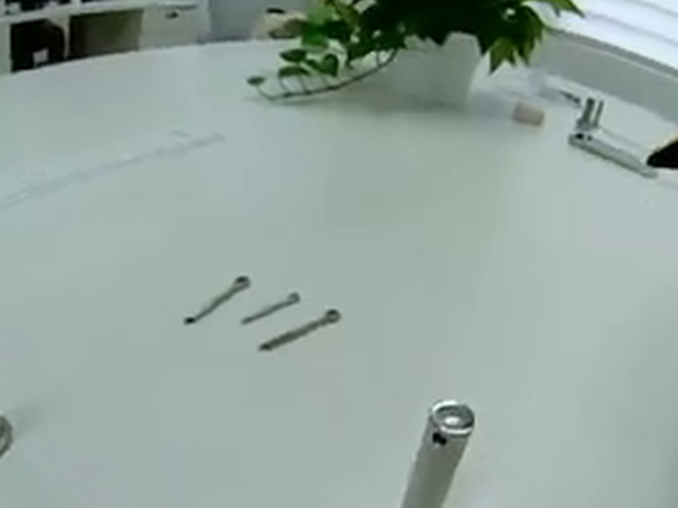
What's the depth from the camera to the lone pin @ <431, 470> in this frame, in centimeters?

Approximately 16 cm.

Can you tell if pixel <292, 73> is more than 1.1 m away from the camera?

no

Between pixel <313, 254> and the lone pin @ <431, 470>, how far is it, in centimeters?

Estimated: 22 cm.

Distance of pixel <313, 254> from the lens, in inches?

The camera is 14 in from pixel <313, 254>.

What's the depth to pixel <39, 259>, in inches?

Pixel <39, 259> sits about 12 in away.

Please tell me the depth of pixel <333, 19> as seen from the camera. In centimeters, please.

Close to 77 cm.

